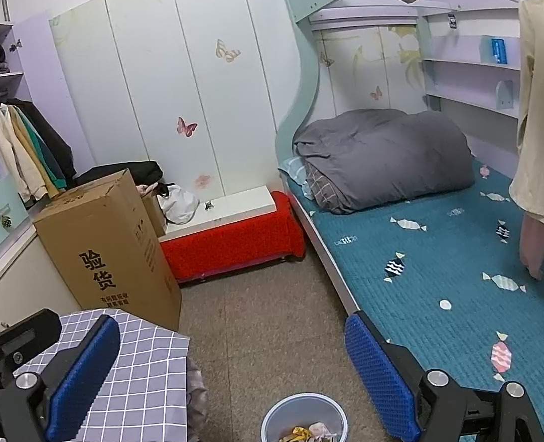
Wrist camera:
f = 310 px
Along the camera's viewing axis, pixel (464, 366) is 2.0 feet out.
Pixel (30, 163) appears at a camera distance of 3.8 feet.
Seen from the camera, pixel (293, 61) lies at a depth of 5.5 feet.
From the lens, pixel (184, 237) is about 5.4 feet away.
